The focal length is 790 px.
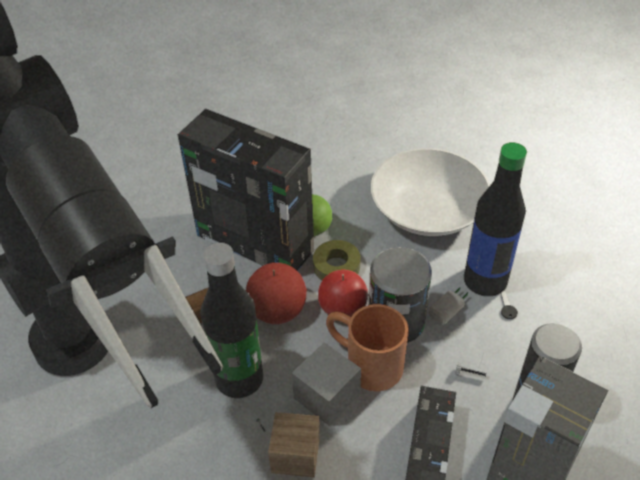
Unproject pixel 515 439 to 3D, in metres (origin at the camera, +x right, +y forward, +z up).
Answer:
(0.186, 0.755, -0.190)

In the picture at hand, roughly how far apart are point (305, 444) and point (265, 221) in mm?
297

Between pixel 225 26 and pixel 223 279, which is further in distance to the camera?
pixel 225 26

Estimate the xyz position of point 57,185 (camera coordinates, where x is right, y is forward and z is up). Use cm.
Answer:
(-20.1, 60.8, 4.2)

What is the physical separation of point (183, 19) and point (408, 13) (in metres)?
0.43

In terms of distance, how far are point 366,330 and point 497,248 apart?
0.627 feet

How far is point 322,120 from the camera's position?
1302 millimetres

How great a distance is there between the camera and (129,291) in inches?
42.05

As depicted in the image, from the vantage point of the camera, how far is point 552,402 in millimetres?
732

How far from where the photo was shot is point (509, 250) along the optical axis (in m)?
0.99

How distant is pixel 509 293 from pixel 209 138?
44.2 cm

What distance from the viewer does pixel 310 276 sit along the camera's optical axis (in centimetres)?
108.0

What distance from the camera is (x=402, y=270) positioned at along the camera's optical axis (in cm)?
94.2

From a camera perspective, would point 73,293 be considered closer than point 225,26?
Yes

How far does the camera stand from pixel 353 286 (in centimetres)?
99.4

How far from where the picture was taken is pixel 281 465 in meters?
0.87

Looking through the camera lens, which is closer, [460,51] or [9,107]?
[9,107]
